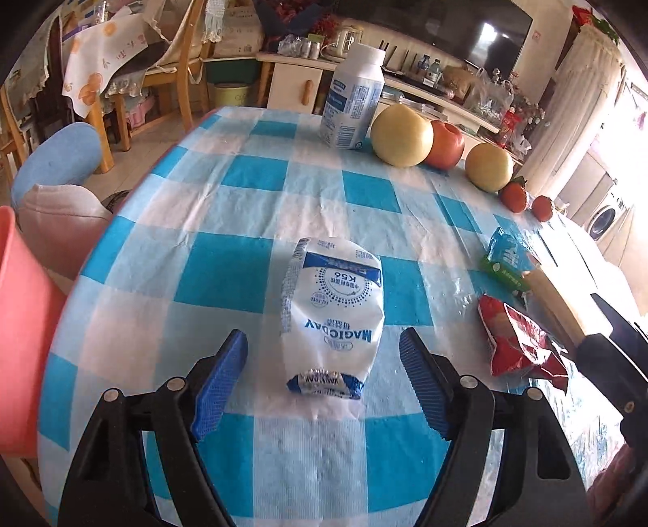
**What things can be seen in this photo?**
A checked table cover, a white and blue packet, a white bottle, several round fruits, a red wrapper, chairs, a dark screen and a black gripper are in view.

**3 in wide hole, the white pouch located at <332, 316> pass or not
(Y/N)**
Y

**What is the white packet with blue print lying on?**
The checked tablecloth

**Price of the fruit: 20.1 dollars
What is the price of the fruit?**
20.1 dollars

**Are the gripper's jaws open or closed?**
The gripper's jaws are open.

